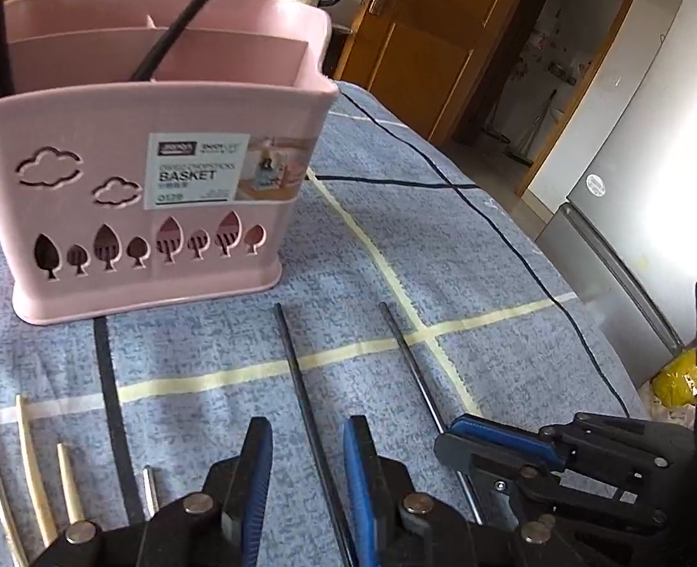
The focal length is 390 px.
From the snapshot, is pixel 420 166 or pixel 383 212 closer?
pixel 383 212

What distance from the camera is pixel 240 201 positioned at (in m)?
0.160

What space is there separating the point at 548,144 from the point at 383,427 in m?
2.945

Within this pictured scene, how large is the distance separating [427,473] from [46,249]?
0.631ft

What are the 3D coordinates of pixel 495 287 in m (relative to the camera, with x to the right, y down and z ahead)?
(0.112, 0.001, 0.285)

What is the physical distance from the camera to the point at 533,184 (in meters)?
2.654

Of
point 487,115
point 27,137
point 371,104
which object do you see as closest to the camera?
point 27,137

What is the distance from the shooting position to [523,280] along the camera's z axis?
31.0 cm

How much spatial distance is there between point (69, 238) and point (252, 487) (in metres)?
0.121

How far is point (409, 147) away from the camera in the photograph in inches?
16.50

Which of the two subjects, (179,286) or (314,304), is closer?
(179,286)

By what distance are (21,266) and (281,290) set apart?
132mm

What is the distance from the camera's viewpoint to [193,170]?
0.448 feet

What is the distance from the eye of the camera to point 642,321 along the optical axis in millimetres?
729

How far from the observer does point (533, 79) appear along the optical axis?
2996 millimetres

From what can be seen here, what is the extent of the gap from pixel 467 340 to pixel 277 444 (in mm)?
134

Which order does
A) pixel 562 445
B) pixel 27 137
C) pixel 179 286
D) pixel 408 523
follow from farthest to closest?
pixel 179 286
pixel 562 445
pixel 27 137
pixel 408 523

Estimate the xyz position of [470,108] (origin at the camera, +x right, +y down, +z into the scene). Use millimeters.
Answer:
(994, -1410, 2816)

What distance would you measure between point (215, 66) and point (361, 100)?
410 millimetres

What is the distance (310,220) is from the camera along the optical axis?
260mm

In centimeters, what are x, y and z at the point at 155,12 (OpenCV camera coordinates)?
(-9.1, -14.2, 14.6)

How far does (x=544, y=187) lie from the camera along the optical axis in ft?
8.479

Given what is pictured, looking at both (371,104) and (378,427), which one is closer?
(378,427)
